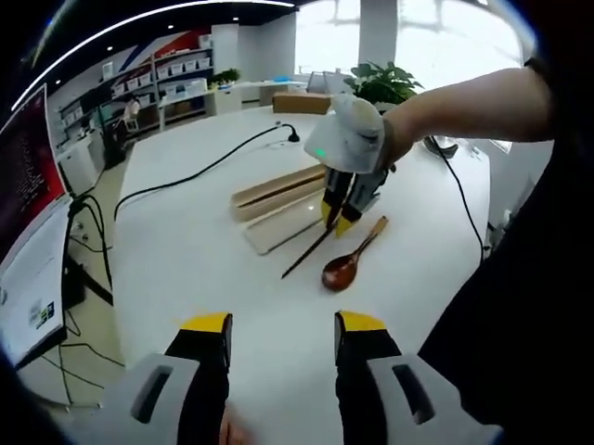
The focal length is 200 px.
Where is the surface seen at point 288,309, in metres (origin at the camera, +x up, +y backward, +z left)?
(-0.101, -0.218, 0.002)

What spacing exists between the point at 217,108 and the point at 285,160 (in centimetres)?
264.9

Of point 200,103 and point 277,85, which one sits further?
point 200,103

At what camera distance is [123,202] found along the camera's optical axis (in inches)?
14.06

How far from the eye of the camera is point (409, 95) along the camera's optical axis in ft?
2.299

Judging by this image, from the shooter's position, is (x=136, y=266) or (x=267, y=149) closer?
(x=136, y=266)

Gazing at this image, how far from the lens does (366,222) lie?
0.324 m

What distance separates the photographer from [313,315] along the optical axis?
0.693ft

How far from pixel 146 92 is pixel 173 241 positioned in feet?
18.016

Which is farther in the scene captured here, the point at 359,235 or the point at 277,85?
the point at 277,85

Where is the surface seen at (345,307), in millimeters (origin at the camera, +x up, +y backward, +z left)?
(-102, -218, -68)

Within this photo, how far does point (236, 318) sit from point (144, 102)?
5618 millimetres

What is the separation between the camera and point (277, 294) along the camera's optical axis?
0.231 metres

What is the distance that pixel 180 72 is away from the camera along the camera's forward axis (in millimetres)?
3181

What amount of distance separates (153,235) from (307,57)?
4496mm

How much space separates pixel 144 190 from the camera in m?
0.366

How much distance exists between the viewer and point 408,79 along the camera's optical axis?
0.675m
